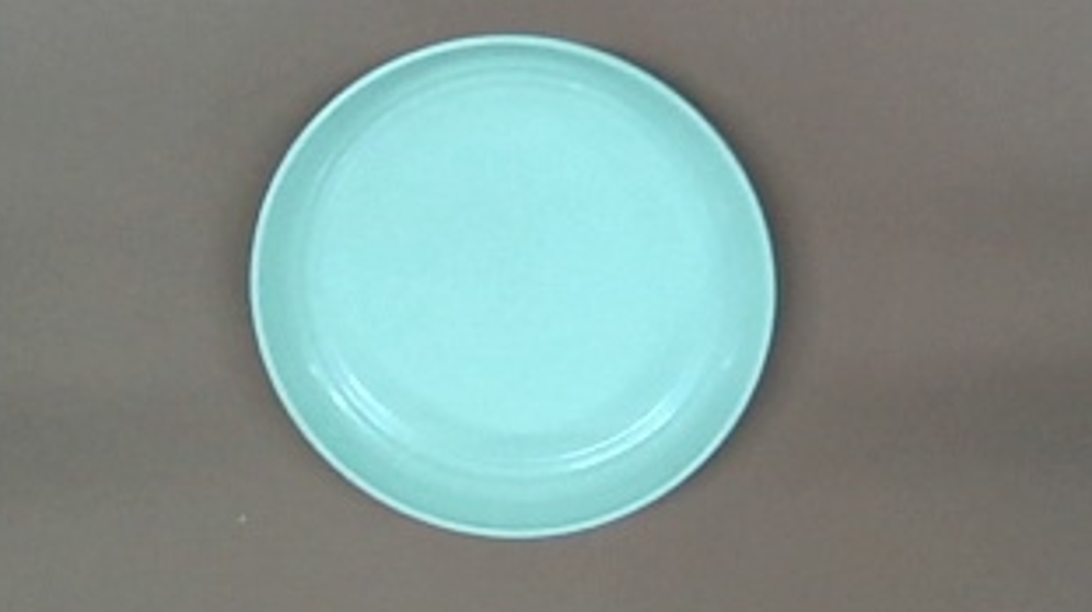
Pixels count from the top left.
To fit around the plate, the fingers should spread 0.20 m.
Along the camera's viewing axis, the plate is 0.53 m out.
